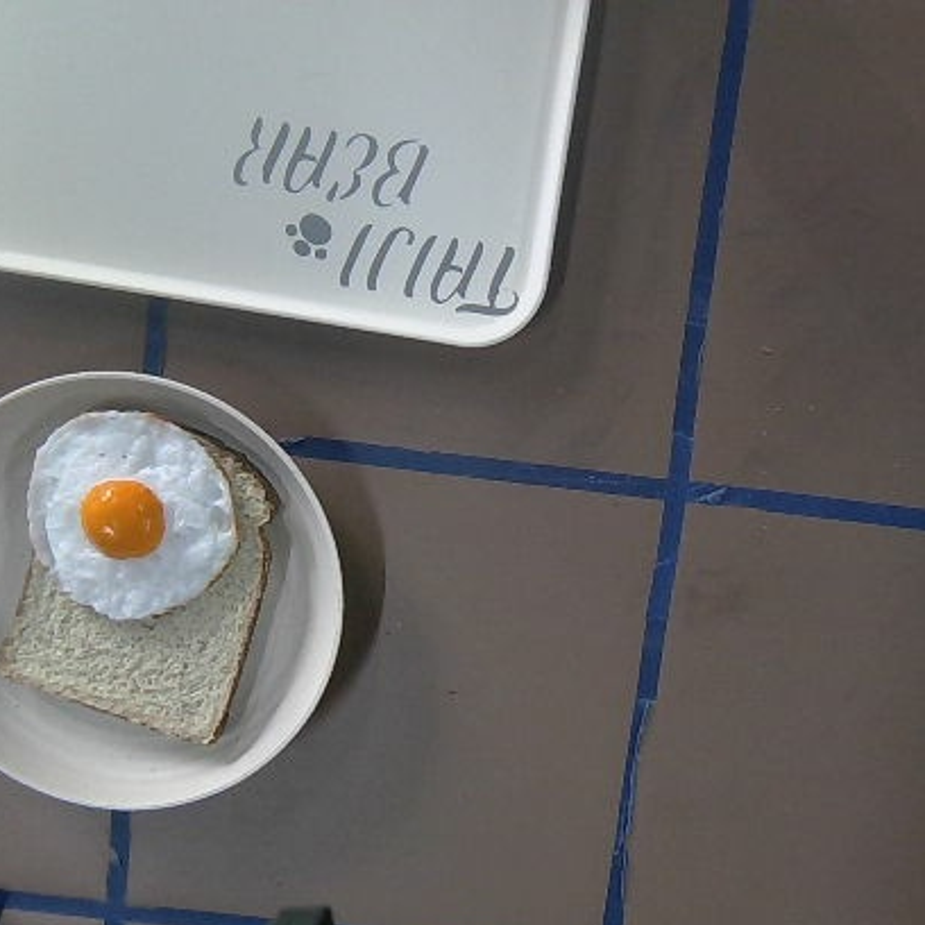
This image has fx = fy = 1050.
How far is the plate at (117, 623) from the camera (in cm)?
48.0
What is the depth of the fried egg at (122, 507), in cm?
45.4
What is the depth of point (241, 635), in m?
0.48
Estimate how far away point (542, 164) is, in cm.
46.8
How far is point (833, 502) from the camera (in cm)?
49.4
